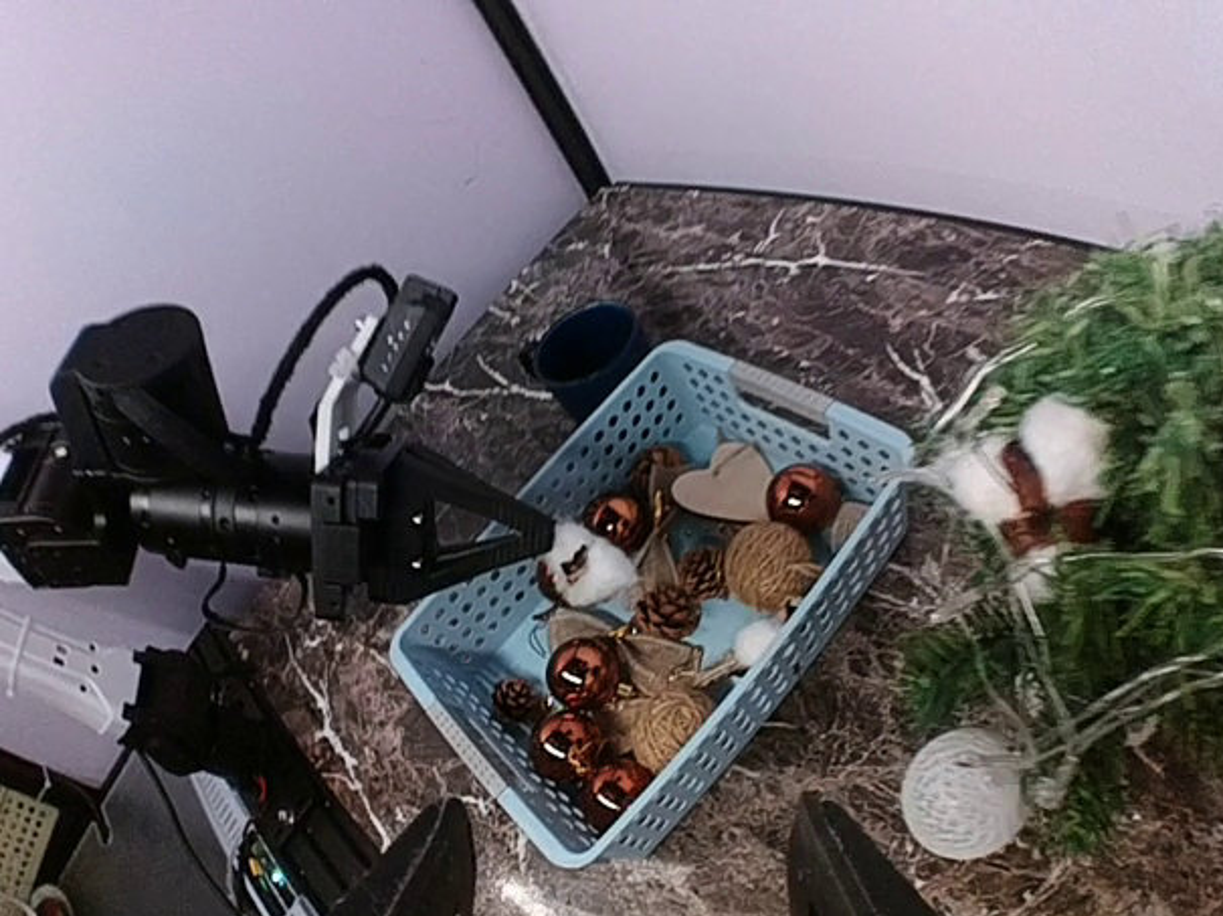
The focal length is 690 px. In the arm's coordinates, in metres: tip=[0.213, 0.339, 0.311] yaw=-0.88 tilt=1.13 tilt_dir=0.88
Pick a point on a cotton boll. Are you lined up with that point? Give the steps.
Cotton boll: pixel (1062, 435)
Going straight down, the gripper lands at: (840, 900)
Error right in the picture ≈ 0.105 m
Error up in the picture ≈ 0.097 m
Picture right, in the arm's axes = (cos(yaw), sin(yaw)) = (cos(-0.88), sin(-0.88)) = (0.637, -0.771)
Picture up, in the arm's axes = (-sin(yaw), cos(yaw)) = (0.771, 0.637)
Move = error right × picture right + error up × picture up = 0.105 × (0.637, -0.771) + 0.097 × (0.771, 0.637) = (0.142, -0.019) m
Goal = tip + move = (0.213, 0.339) + (0.142, -0.019) = (0.355, 0.320) m
Distance to move = √(0.142² + (-0.019)²) = 0.143 m
Lined up (within 0.02 m)? 0.143 ≥ 0.02, so no
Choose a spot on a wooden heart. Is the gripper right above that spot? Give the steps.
Wooden heart: pixel (724, 490)
Going straight down, the gripper lands at: (840, 900)
Error right in the picture ≈ -0.041 m
Error up in the picture ≈ 0.270 m
Picture right, in the arm's axes = (cos(yaw), sin(yaw)) = (cos(-0.88), sin(-0.88)) = (0.637, -0.771)
Picture up, in the arm's axes = (-sin(yaw), cos(yaw)) = (0.771, 0.637)
Move = error right × picture right + error up × picture up = -0.041 × (0.637, -0.771) + 0.270 × (0.771, 0.637) = (0.182, 0.204) m
Goal = tip + move = (0.213, 0.339) + (0.182, 0.204) = (0.395, 0.543) m
Distance to move = √(0.182² + 0.204²) = 0.273 m
Lined up (within 0.02 m)? 0.273 ≥ 0.02, so no
